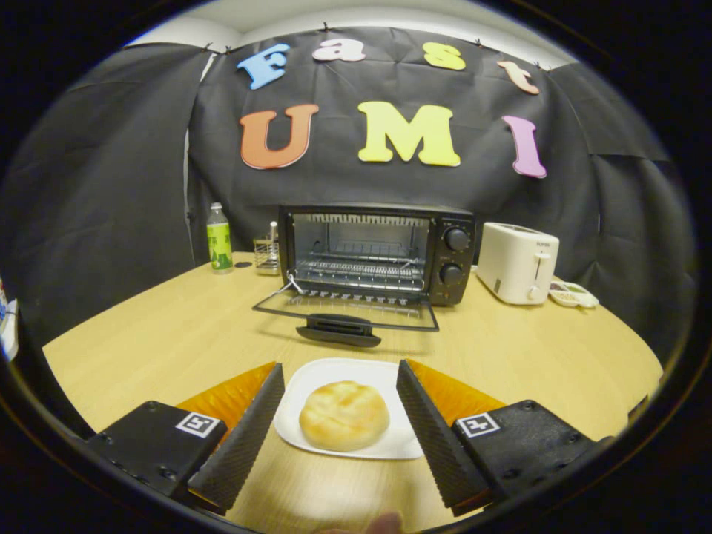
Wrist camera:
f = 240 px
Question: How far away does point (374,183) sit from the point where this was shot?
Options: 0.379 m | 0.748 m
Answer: 0.748 m

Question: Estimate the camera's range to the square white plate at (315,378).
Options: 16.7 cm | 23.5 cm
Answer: 23.5 cm

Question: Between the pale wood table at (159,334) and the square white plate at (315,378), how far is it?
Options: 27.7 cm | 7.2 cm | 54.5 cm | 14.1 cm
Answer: 27.7 cm

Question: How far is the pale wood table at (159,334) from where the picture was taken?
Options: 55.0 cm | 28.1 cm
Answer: 28.1 cm

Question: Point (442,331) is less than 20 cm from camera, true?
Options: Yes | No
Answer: No

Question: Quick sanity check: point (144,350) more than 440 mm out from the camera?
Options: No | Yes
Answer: No

